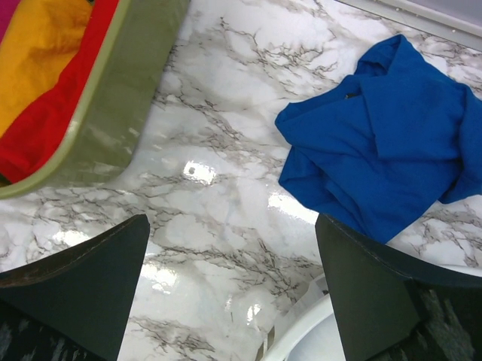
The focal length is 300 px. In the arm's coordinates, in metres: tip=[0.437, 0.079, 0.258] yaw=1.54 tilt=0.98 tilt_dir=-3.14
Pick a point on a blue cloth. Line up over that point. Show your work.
Blue cloth: pixel (387, 144)
Where the gripper would land: (247, 216)
Gap right in the image ~ 0.153 m
Gap up in the image ~ 0.075 m
Image right, in the arm's axes = (cos(yaw), sin(yaw)) = (cos(1.54), sin(1.54)) = (0.031, 1.000)
Image up, in the arm's axes = (-sin(yaw), cos(yaw)) = (-1.000, 0.031)
Move = gap right * image right + gap up * image up = 0.153 * (0.031, 1.000) + 0.075 * (-1.000, 0.031) = (-0.070, 0.155) m
Target = tip + move = (0.437, 0.079) + (-0.070, 0.155) = (0.367, 0.234) m
Length of the move = sqrt((-0.070)**2 + 0.155**2) = 0.170 m
Lined up to begin with (within 0.02 m)? 0.170 >= 0.02, so no
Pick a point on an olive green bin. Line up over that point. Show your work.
Olive green bin: pixel (96, 148)
Where the gripper would land: (247, 216)
Gap right in the image ~ -0.144 m
Gap up in the image ~ 0.069 m
Image right, in the arm's axes = (cos(yaw), sin(yaw)) = (cos(1.54), sin(1.54)) = (0.031, 1.000)
Image up, in the arm's axes = (-sin(yaw), cos(yaw)) = (-1.000, 0.031)
Move = gap right * image right + gap up * image up = -0.144 * (0.031, 1.000) + 0.069 * (-1.000, 0.031) = (-0.073, -0.142) m
Target = tip + move = (0.437, 0.079) + (-0.073, -0.142) = (0.364, -0.063) m
Length of the move = sqrt((-0.073)**2 + (-0.142)**2) = 0.160 m
Lined up to begin with (within 0.02 m)? 0.160 >= 0.02, so no
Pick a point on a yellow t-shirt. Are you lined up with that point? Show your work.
Yellow t-shirt: pixel (42, 37)
Where the gripper would land: (247, 216)
Gap right in the image ~ -0.219 m
Gap up in the image ~ 0.196 m
Image right, in the arm's axes = (cos(yaw), sin(yaw)) = (cos(1.54), sin(1.54)) = (0.031, 1.000)
Image up, in the arm's axes = (-sin(yaw), cos(yaw)) = (-1.000, 0.031)
Move = gap right * image right + gap up * image up = -0.219 * (0.031, 1.000) + 0.196 * (-1.000, 0.031) = (-0.203, -0.213) m
Target = tip + move = (0.437, 0.079) + (-0.203, -0.213) = (0.234, -0.134) m
Length of the move = sqrt((-0.203)**2 + (-0.213)**2) = 0.294 m
Lined up (within 0.02 m)? 0.294 >= 0.02, so no
